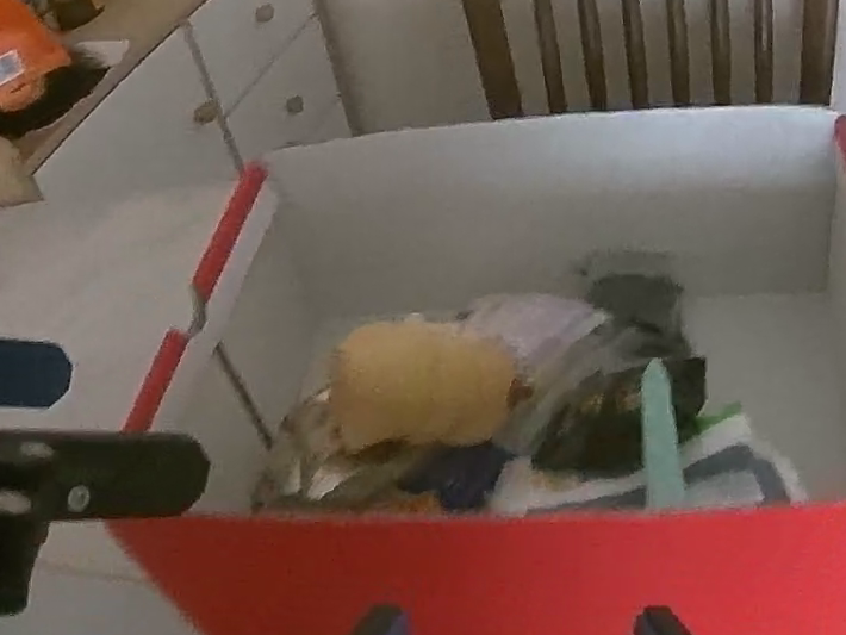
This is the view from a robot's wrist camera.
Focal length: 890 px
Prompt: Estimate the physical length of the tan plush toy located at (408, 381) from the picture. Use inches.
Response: Best guess, 2.8 in.

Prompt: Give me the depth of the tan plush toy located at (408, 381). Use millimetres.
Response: Looks like 322 mm.

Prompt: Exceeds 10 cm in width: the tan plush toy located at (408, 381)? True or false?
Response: false

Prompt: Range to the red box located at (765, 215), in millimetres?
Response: Roughly 407 mm from the viewpoint.

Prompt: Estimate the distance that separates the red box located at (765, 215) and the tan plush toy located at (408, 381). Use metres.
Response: approx 0.198 m

